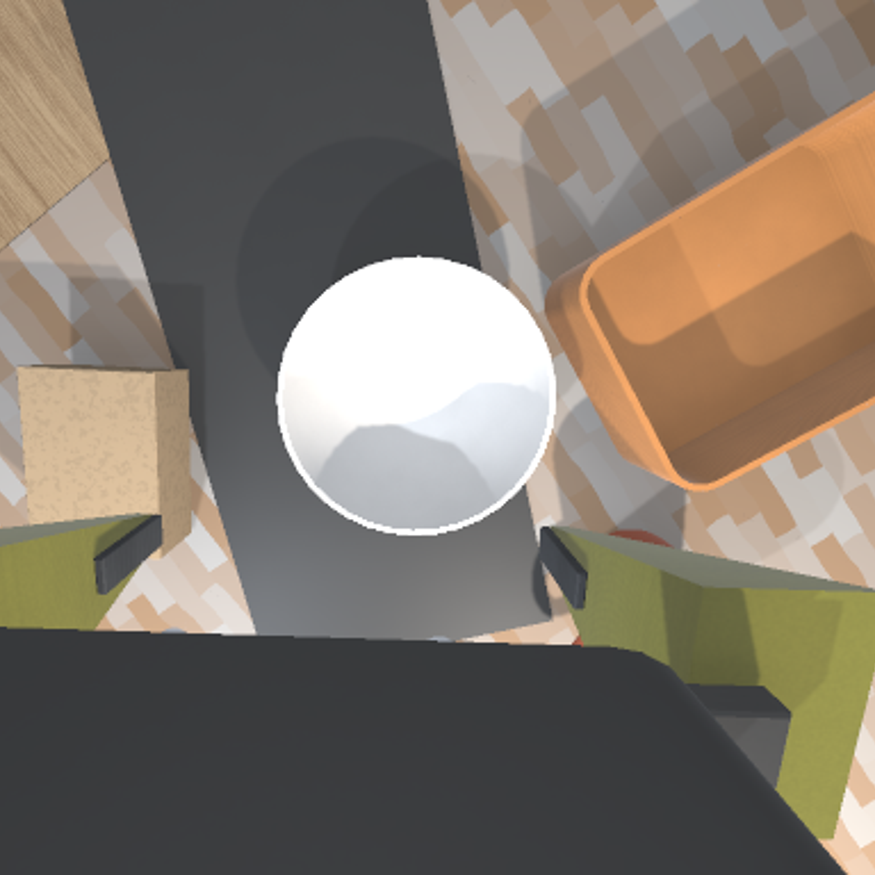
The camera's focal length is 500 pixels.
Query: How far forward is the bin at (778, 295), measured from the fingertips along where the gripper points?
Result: 194 millimetres.
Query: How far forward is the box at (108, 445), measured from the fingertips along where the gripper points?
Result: 150 millimetres.
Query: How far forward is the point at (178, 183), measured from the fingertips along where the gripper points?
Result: 202 millimetres.
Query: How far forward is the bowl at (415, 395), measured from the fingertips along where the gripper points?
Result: 192 millimetres.
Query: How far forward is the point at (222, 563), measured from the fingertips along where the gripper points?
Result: 195 millimetres.
